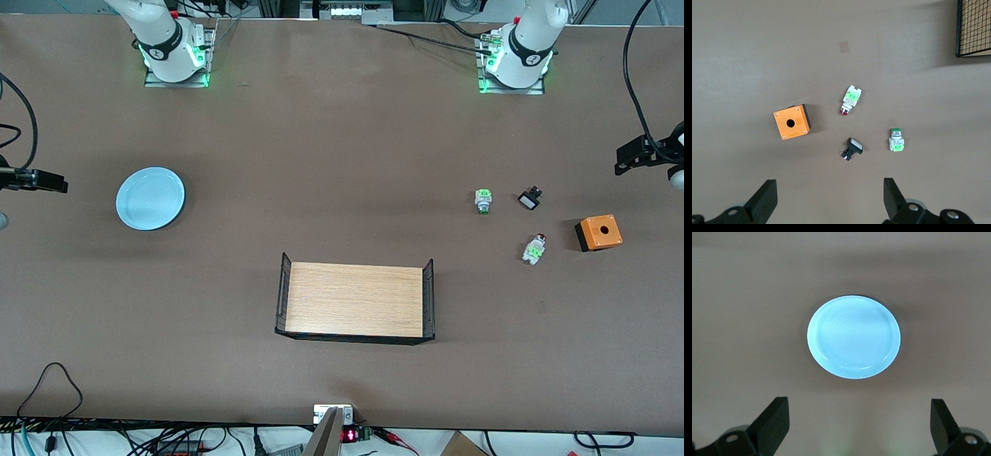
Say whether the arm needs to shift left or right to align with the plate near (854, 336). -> I'd say left.
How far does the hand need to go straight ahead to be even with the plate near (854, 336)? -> Approximately 33.8 cm.
